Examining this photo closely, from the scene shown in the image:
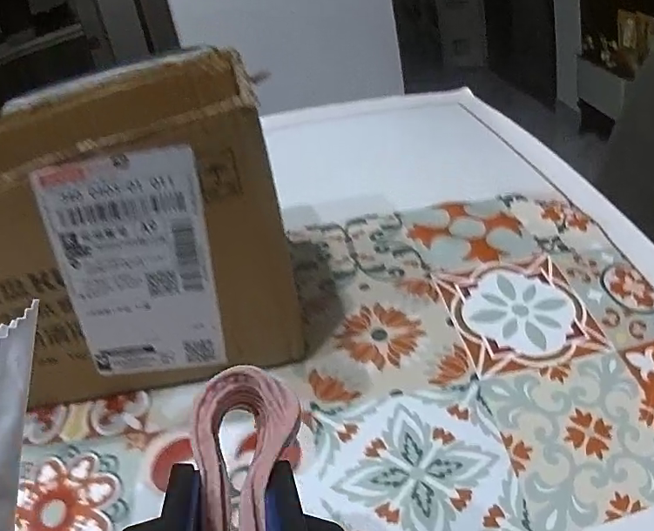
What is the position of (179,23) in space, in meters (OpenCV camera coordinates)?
(-0.361, -0.659, 1.297)

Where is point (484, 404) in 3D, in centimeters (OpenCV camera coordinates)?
(8.2, 6.8, 26.0)

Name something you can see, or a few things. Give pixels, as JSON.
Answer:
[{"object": "looped pink band", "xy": [246, 426]}]

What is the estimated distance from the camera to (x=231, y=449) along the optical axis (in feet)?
0.829

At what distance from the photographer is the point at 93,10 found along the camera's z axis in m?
1.426

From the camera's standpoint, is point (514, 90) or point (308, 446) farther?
point (514, 90)

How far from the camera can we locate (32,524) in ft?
0.714

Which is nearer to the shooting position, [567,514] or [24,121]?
[567,514]

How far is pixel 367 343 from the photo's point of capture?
30.8 centimetres

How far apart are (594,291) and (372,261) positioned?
15.5 centimetres

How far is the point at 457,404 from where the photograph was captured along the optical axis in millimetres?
262

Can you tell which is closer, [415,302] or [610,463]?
[610,463]

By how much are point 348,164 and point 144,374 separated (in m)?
0.309

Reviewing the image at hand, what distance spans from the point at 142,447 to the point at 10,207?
14.1 cm

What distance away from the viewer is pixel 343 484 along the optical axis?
230mm

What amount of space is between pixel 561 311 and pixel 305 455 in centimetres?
18.1

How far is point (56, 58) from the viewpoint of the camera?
292.8 cm

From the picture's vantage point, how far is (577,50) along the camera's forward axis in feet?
7.280
